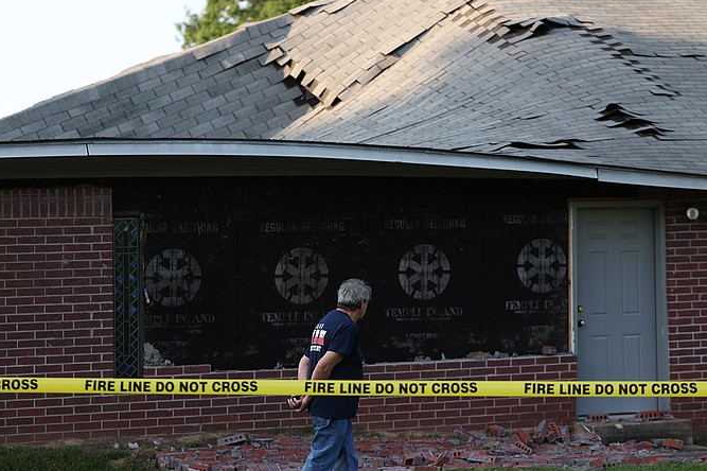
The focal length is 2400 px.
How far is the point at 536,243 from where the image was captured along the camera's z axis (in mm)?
24142

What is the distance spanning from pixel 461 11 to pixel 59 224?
1235cm

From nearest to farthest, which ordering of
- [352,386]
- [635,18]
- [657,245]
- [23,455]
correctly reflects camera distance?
[352,386]
[23,455]
[657,245]
[635,18]

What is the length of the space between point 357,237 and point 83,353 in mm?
3019

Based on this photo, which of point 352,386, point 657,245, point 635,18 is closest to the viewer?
point 352,386

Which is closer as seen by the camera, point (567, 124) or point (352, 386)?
point (352, 386)

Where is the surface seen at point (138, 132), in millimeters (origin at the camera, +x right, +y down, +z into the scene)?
(-2945, -1414, 32845)

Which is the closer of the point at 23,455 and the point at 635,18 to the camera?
the point at 23,455

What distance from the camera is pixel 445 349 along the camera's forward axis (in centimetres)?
2367

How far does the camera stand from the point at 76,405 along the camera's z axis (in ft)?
71.5

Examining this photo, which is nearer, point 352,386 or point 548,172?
point 352,386

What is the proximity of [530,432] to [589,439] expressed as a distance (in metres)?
1.04

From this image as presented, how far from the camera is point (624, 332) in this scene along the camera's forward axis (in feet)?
81.6

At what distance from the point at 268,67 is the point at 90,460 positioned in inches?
603

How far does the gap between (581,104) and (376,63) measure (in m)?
6.61

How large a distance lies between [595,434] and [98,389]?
836 centimetres

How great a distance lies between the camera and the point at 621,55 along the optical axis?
29.0 meters

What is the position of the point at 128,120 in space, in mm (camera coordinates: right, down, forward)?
(-3140, -1607, 33532)

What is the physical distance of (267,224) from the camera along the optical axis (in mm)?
22828

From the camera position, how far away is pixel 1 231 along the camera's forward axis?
21592mm

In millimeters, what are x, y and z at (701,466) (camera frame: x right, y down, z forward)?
(2952, 1957, 20373)

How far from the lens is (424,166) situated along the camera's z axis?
73.3ft

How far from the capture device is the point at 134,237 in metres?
22.2
